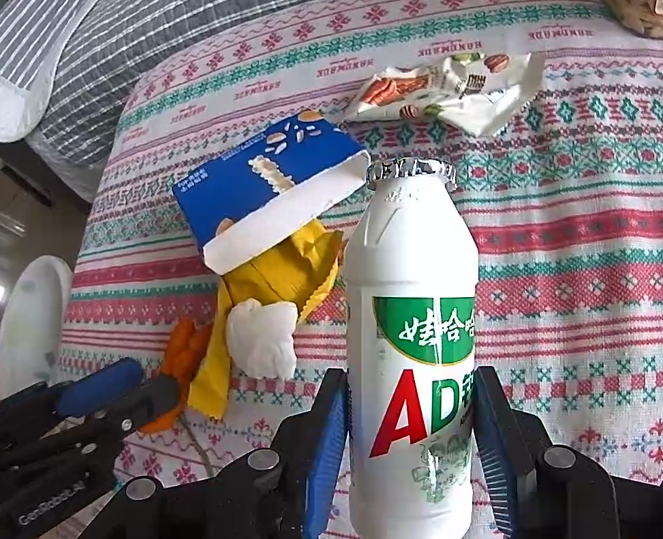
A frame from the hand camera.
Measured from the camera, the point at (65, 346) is 30 cm away.
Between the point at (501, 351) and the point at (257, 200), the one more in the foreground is the point at (501, 351).
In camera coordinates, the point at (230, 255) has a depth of 19 cm.
